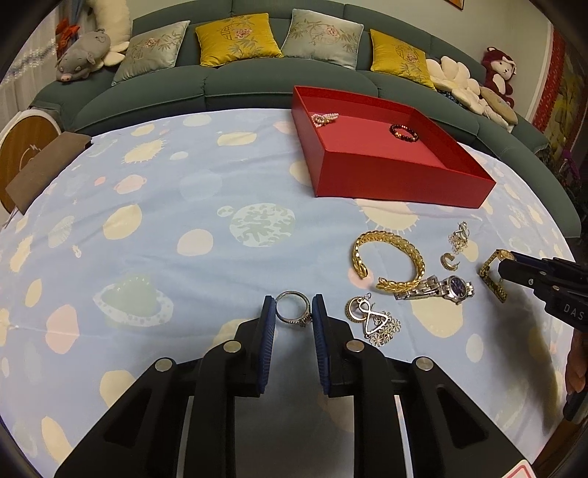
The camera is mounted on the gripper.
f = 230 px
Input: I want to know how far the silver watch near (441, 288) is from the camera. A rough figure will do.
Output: 0.15 m.
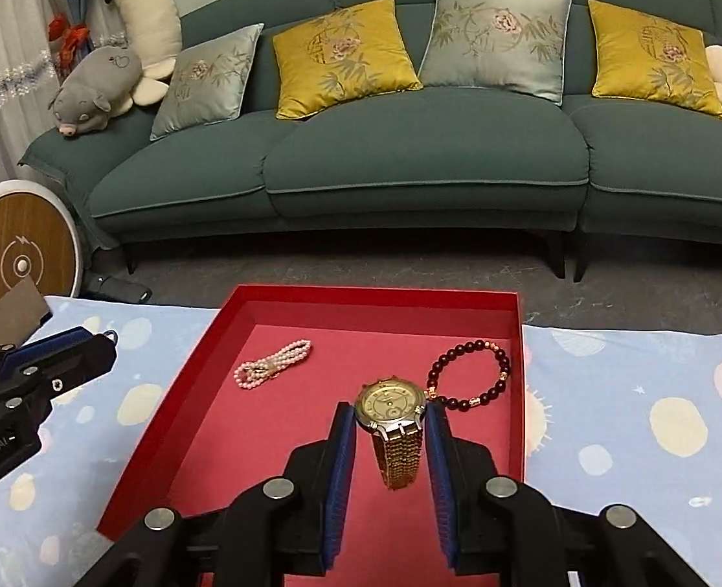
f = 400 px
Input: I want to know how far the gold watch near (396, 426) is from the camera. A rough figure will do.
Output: 0.11 m.
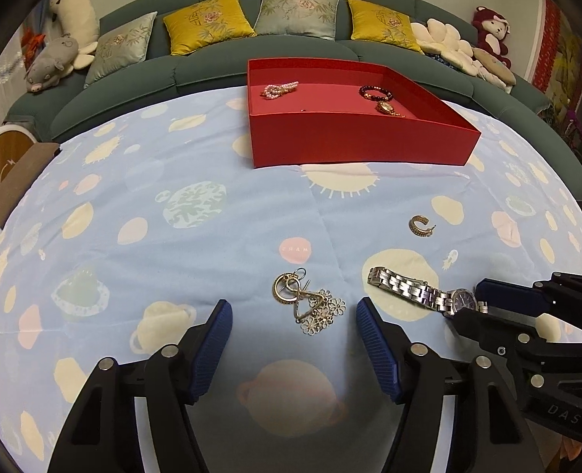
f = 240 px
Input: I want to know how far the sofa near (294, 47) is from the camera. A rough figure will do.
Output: 0.70 m.
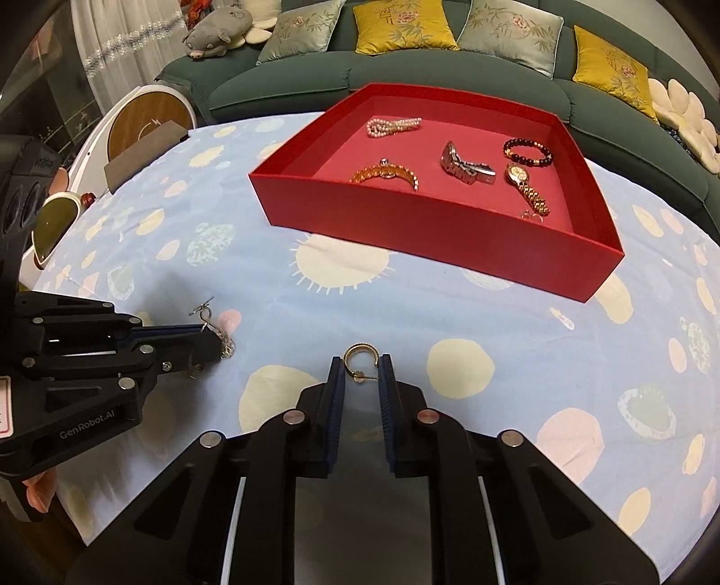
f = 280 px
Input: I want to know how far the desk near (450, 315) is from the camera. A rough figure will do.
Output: 0.15 m.
